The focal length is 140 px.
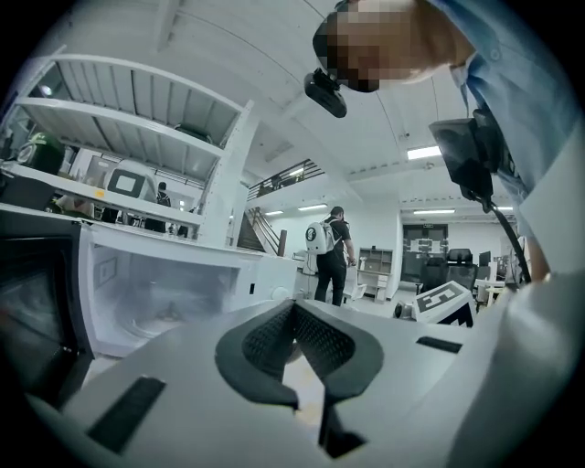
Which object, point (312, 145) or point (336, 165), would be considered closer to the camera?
point (312, 145)

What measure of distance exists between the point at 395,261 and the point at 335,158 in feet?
9.125

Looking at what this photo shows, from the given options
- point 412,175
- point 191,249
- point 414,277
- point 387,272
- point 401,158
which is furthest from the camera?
point 414,277

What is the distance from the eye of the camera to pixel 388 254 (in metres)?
3.010

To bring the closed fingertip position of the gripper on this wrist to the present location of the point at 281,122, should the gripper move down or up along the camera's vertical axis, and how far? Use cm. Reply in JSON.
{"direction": "up", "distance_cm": 161.7}

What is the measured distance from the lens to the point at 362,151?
2.116m

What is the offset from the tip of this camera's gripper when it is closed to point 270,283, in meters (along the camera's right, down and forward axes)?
(-0.054, 0.048, 0.162)

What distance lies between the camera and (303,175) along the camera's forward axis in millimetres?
4164

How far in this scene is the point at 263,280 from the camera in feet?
0.903

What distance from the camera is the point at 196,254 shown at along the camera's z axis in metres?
0.208

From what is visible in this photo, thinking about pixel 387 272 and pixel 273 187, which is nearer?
pixel 387 272

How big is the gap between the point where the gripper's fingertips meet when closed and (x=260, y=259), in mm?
190

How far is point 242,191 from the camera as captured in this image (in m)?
3.267

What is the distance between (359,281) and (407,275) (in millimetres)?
2774

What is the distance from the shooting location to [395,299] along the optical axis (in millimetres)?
2915

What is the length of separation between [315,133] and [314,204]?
109.82 inches

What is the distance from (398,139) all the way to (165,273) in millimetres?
2916

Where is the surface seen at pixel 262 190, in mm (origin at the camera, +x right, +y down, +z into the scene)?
(-1323, -1960, 5941)

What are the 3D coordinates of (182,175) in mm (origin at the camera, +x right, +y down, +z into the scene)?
(-975, -519, 981)

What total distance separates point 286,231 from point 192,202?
4756 mm

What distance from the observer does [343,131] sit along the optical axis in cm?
179.6

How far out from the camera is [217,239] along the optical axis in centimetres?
107.4

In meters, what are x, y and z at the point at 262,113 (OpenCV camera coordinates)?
(-0.383, -1.564, 1.434)

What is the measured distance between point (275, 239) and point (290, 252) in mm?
817

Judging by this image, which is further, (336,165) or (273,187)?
(273,187)

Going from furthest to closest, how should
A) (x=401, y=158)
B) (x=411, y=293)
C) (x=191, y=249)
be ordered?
1. (x=411, y=293)
2. (x=401, y=158)
3. (x=191, y=249)

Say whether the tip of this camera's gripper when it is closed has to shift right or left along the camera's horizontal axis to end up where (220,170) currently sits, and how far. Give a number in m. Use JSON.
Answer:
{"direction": "left", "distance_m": 0.421}
